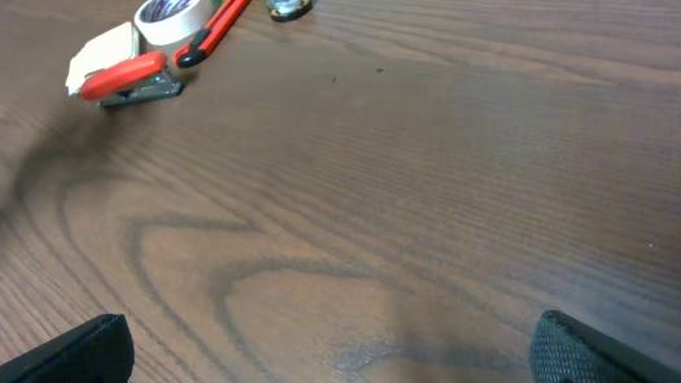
> Which side of the frame, left or right, holds the red utility knife at column 195, row 51?
left
> In the camera's view, shifting the gripper which way, left or right, would widen the sideways gap to the stapler at column 134, row 82?
right
> Relative to the stapler at column 134, row 82, is the camera's pointing error a leftward one?
no
